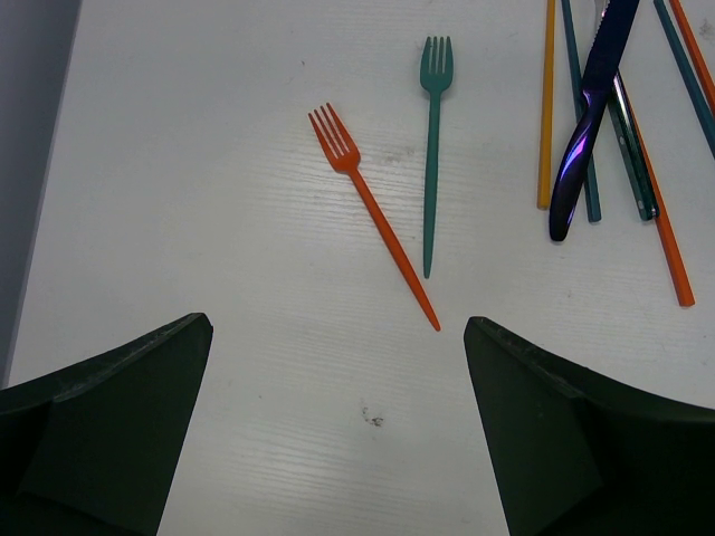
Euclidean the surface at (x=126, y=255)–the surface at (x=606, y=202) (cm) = 35
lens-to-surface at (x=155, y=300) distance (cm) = 32
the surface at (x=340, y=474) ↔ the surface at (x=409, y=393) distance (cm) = 7
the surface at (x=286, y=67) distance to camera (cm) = 33
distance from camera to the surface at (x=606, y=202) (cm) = 29
